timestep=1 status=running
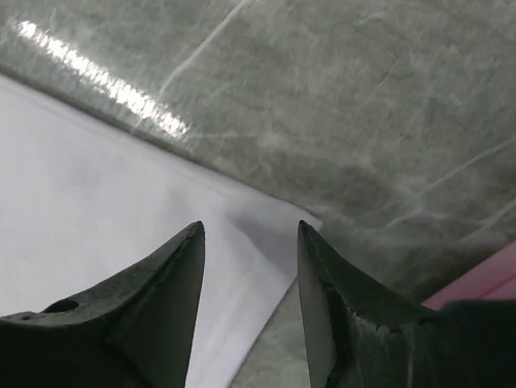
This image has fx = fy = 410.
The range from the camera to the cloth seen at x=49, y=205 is 18.5 cm.
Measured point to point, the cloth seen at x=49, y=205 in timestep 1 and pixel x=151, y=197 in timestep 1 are 5.1 cm apart.
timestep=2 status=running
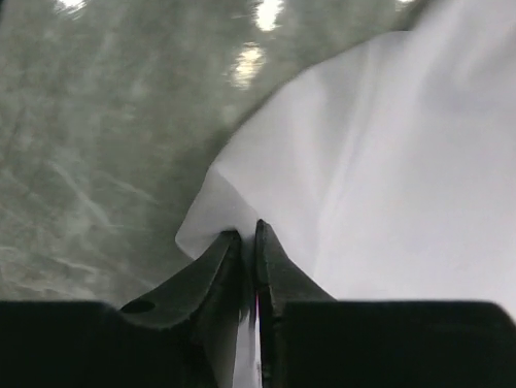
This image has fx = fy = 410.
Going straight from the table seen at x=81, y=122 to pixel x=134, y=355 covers 13.7 cm.
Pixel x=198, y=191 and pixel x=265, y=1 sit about 8.7 cm from each other.
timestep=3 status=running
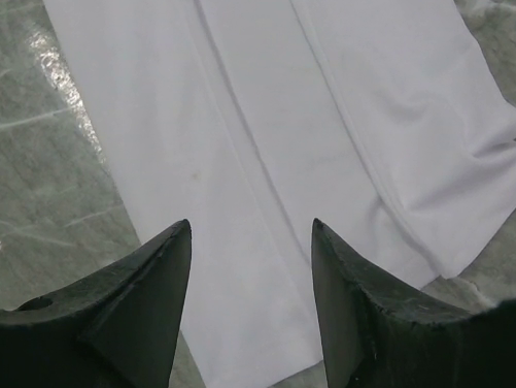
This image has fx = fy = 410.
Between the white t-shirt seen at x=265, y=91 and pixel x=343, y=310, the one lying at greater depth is the white t-shirt seen at x=265, y=91.
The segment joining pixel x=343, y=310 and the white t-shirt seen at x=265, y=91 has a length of 20.4 cm.
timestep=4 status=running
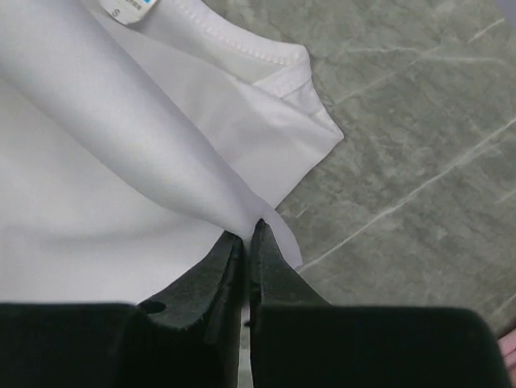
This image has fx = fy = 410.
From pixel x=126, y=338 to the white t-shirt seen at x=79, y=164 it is 19.4 cm.
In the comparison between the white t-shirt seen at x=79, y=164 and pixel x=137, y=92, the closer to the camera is pixel x=137, y=92.
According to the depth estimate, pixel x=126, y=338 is 3.3 cm from the camera.
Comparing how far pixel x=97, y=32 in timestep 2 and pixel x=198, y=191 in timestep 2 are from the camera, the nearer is pixel x=97, y=32 in timestep 2.
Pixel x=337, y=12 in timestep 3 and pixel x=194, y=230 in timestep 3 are 17.4 cm apart.
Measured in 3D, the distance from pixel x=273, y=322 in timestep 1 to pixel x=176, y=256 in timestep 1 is 9.0 cm.
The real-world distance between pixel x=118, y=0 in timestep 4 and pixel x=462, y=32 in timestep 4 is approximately 21.0 cm.
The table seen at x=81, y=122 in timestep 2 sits 16.4 cm from the camera.
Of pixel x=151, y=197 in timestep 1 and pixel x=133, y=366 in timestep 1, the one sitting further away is pixel x=151, y=197 in timestep 1.
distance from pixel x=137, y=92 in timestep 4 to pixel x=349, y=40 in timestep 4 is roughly 14.7 cm
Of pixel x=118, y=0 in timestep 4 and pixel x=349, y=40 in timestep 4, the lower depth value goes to pixel x=118, y=0 in timestep 4.
